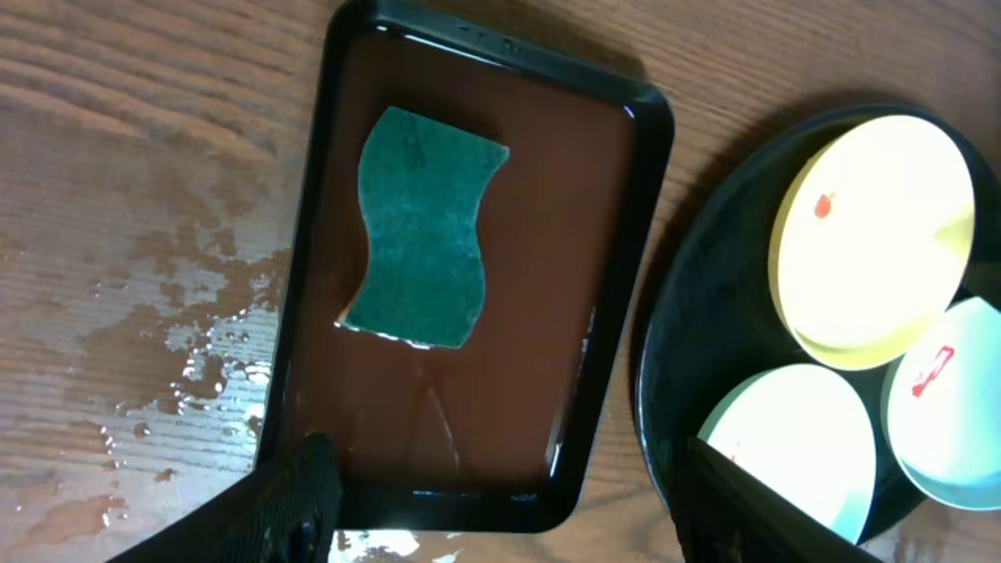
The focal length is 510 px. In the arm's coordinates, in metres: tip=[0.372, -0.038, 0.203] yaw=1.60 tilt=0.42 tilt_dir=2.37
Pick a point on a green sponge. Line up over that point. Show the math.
Green sponge: pixel (429, 166)
Going straight down, the gripper lands at: (396, 289)
Gap right in the image: about 0.017 m
Gap up in the image: about 0.063 m
Image right, in the arm's axes = (cos(yaw), sin(yaw)) = (cos(1.60), sin(1.60)) = (-0.029, 1.000)
Image up, in the arm's axes = (-sin(yaw), cos(yaw)) = (-1.000, -0.029)
Move = gap right * image right + gap up * image up = 0.017 * (-0.029, 1.000) + 0.063 * (-1.000, -0.029) = (-0.063, 0.015) m
New position = tip + move = (0.372, -0.038) + (-0.063, 0.015) = (0.309, -0.023) m
Distance to move = sqrt((-0.063)^2 + 0.015^2) = 0.065 m
Already lined up (within 0.02 m)? 0.065 >= 0.02, so no
